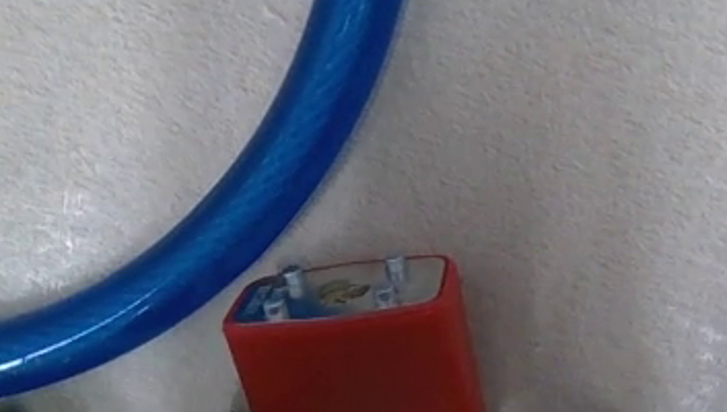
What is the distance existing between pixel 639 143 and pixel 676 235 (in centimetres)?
1.6

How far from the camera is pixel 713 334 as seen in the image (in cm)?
13.7

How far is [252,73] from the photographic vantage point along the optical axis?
138mm

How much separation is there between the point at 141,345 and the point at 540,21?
79mm

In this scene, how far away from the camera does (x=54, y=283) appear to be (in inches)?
5.88

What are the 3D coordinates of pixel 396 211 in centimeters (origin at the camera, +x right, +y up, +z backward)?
(0.6, -0.1, -14.0)

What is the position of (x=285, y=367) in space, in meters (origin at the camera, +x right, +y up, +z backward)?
(-0.011, -0.023, -0.125)

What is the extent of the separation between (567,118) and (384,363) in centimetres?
4.6

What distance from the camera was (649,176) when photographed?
134mm

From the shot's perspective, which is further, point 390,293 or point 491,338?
point 491,338

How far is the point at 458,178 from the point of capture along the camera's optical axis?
0.137 m

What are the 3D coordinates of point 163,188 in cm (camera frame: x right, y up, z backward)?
(-3.0, 0.2, -14.3)

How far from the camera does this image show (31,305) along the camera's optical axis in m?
0.151

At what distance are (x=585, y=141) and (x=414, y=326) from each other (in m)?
0.040

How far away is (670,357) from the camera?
0.456 ft

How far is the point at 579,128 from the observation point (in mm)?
133

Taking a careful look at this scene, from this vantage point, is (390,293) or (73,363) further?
(73,363)

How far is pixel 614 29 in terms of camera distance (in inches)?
5.11

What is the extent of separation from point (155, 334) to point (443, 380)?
1.87 inches

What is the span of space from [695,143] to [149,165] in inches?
3.31
